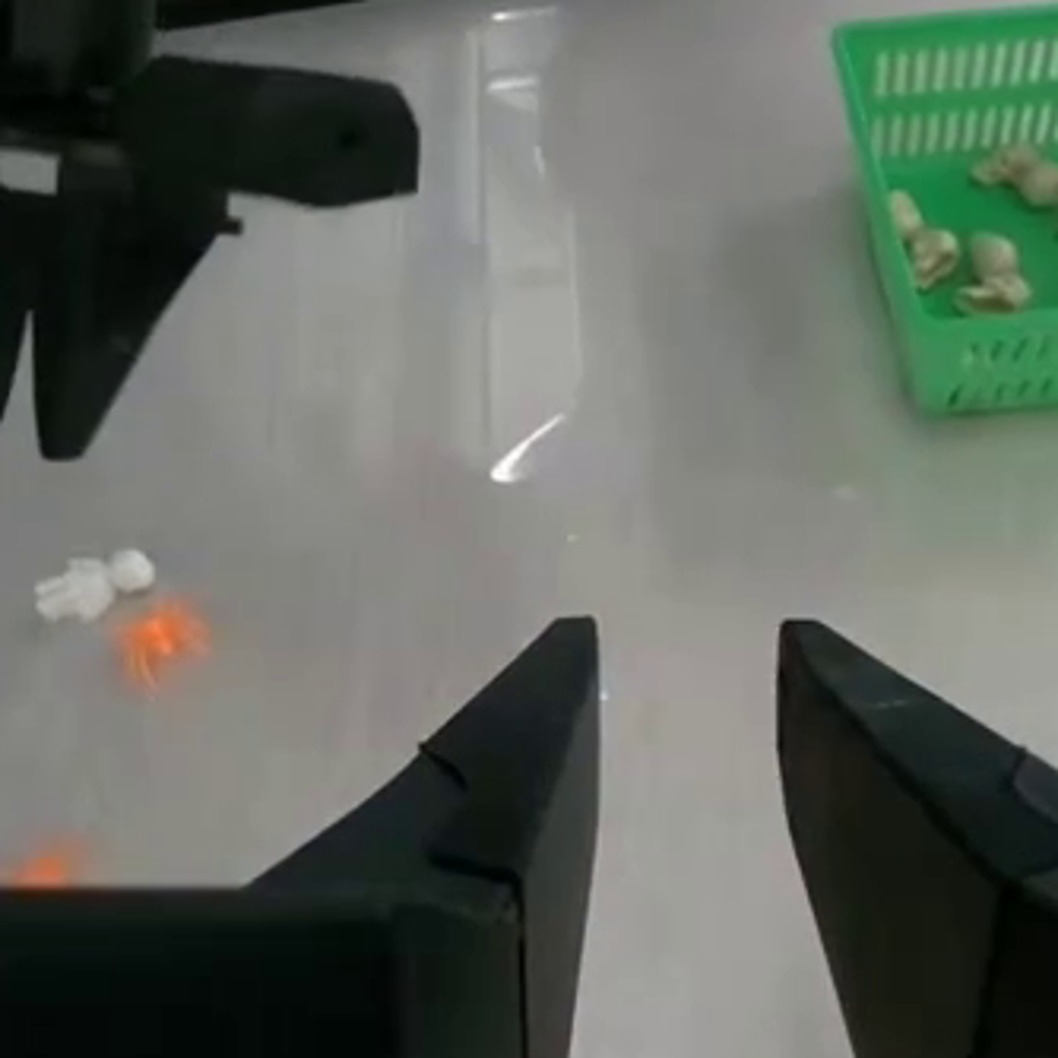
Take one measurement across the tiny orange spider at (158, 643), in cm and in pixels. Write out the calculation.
Actual span ≈ 2.6 cm
Edges: (126, 667), (198, 616)
Apparent span = √((198 − 126)² + (667 − 616)²) = 88 px
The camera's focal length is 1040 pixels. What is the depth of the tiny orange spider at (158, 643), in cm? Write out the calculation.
Distance from the camera = focal length × actual span ÷ apparent span = 1040 × 2.6 ÷ 88 = 30.7 cm
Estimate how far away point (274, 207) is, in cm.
43.6
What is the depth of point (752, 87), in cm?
44.9
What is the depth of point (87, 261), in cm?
25.5
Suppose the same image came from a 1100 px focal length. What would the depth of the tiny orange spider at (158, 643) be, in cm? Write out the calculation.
Distance from the camera = focal length × actual span ÷ apparent span = 1100 × 2.6 ÷ 88 = 32.5 cm
